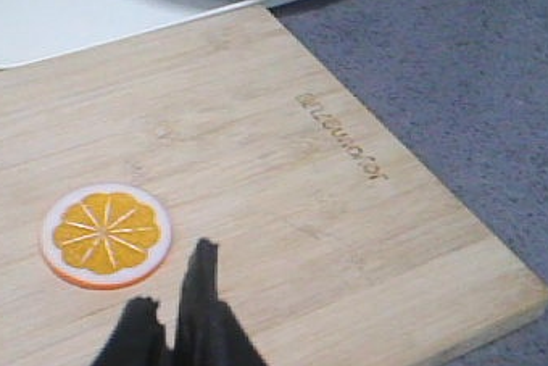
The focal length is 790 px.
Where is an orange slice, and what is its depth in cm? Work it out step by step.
Position in the image: (107, 229)
Opposite edges: (41, 236), (170, 236)
Size in the image = 170 − 41 = 129 px
Actual size ≈ 5.6 cm
Distance from the camera = focal length × actual size ÷ size in the image = 790 × 5.6 ÷ 129 = 34.3 cm
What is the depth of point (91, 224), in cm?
34.7
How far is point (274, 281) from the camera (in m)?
0.33
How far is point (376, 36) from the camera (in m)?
0.48
